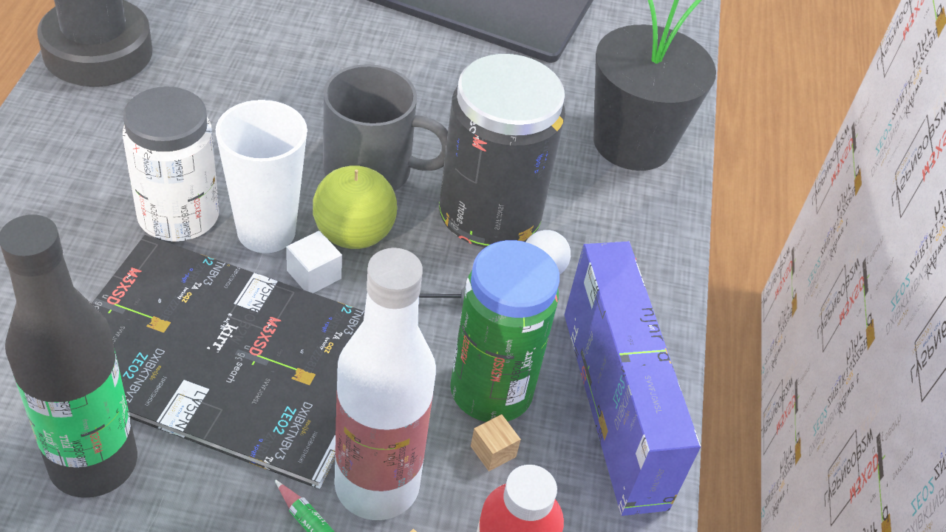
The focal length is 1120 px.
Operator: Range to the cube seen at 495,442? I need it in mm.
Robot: About 787 mm.
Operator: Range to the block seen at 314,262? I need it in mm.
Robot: About 868 mm.
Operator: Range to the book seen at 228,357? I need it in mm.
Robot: About 828 mm.
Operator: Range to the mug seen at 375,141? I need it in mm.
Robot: About 915 mm.
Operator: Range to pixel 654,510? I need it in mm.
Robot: About 789 mm.
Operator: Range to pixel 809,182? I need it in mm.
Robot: About 2060 mm.
